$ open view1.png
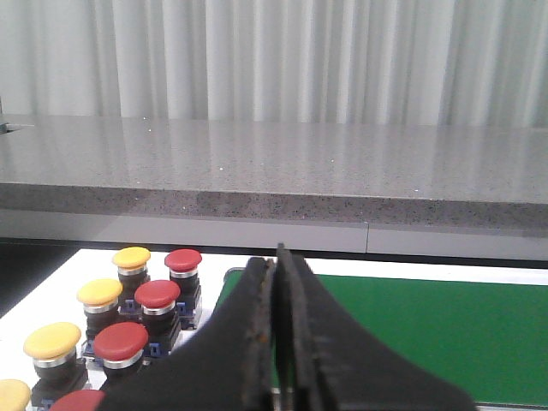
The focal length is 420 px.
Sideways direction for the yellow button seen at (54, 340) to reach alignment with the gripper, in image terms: right.
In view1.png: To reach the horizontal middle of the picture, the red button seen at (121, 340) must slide right.
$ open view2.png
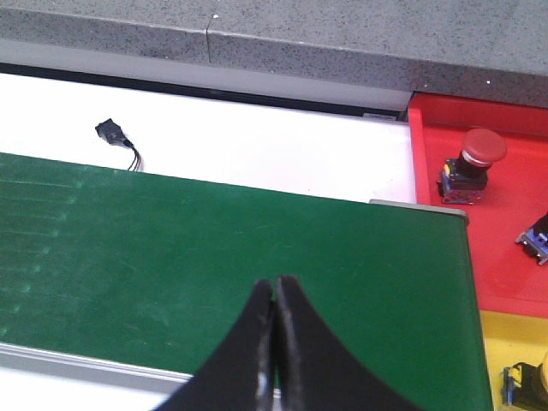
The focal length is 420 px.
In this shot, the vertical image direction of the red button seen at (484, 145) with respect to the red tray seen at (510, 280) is up.
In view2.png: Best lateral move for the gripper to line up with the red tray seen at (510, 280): right.
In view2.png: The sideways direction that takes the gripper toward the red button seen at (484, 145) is right.
